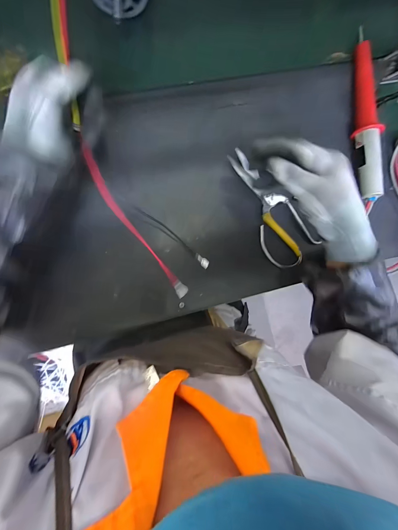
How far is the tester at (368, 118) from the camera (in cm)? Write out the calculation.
Edge pixels: (369, 42), (367, 211)
True size ≈ 27.2 cm
Apparent size = √((369 - 367)² + (211 - 42)²) = 169 px
Focal length ≈ 240 px
Depth = focal length · true size / apparent size = 240 · 27.2 / 169 = 38.6 cm
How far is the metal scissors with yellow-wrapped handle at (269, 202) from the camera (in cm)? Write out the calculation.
Edge pixels: (228, 155), (298, 264)
True size ≈ 20.7 cm
Apparent size = √((298 - 228)² + (264 - 155)²) = 130 px
Depth = focal length · true size / apparent size = 240 · 20.7 / 130 = 38.2 cm
